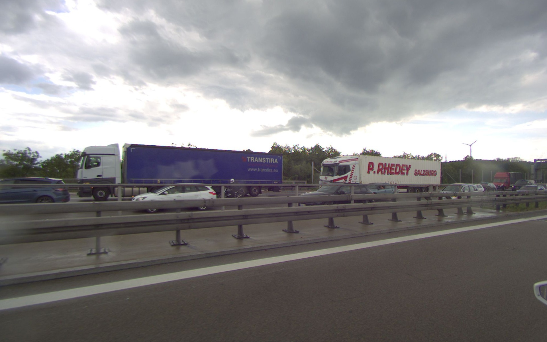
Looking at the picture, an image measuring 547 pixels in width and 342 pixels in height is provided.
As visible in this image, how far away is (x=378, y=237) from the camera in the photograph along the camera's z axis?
650cm

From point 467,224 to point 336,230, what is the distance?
4416mm

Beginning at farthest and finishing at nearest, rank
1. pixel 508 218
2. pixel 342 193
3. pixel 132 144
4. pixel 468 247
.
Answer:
pixel 132 144 > pixel 508 218 > pixel 342 193 > pixel 468 247

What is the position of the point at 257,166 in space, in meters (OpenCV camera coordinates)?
(-1.65, -0.55, 26.10)

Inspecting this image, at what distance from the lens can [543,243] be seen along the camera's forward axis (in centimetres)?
615

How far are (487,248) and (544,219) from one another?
6143 mm

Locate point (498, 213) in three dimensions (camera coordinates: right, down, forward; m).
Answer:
(8.60, 1.49, 10.80)

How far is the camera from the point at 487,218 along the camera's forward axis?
941cm

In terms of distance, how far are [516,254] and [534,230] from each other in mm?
3227

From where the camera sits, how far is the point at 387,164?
2873 centimetres

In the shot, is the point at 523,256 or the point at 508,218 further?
the point at 508,218

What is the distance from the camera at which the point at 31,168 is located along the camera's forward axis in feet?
194

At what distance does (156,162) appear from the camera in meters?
21.4

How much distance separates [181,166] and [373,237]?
18.8 meters

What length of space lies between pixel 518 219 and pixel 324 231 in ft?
24.8

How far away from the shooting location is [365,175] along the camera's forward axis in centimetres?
2712

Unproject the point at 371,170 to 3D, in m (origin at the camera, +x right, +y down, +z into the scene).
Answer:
(9.48, -0.20, 27.56)

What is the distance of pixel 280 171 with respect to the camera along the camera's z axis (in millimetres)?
27360

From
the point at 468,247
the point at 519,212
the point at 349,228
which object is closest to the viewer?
the point at 468,247

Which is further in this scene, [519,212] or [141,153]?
[141,153]

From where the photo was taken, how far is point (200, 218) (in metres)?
5.49

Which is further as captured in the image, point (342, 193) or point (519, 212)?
point (519, 212)

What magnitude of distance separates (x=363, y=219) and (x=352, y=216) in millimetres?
625
